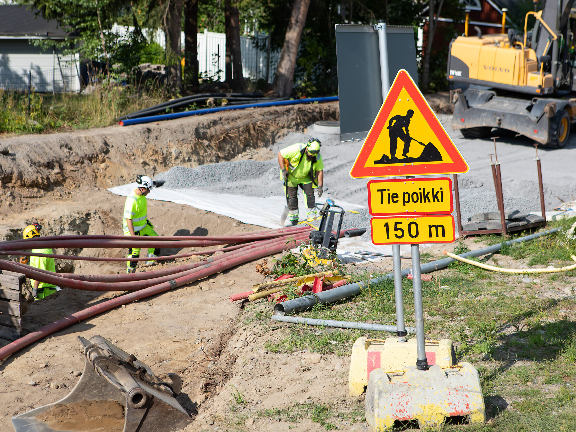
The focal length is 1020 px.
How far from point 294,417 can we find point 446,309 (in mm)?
3762

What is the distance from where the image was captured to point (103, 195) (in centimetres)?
2258

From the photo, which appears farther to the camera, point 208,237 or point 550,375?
point 208,237

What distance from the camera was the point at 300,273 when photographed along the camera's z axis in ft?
43.1

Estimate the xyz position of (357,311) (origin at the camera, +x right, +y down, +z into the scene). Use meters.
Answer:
(0.75, 1.03, 10.99)

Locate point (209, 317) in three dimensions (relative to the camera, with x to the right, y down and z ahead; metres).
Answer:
(-0.94, 1.22, 12.29)

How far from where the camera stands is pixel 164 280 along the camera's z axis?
13943 millimetres

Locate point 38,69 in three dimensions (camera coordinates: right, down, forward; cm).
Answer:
(-1164, -681, 4743)

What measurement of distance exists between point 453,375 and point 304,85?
3137 centimetres

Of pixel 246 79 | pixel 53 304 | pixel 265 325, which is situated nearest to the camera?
pixel 265 325

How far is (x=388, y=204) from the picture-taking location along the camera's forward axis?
269 inches

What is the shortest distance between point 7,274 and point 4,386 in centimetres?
167

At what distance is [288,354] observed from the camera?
9352 mm

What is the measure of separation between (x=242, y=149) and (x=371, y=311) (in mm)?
18729

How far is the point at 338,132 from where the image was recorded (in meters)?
30.8

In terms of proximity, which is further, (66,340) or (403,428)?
(66,340)

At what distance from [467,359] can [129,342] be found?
4.22 meters

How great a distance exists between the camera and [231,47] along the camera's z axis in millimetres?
36042

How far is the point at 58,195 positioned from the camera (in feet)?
73.0

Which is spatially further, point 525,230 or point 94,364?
point 525,230

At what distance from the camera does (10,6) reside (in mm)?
53867

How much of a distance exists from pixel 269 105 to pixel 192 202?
11156 millimetres

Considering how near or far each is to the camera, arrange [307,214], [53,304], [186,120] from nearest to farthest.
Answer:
[53,304] < [307,214] < [186,120]
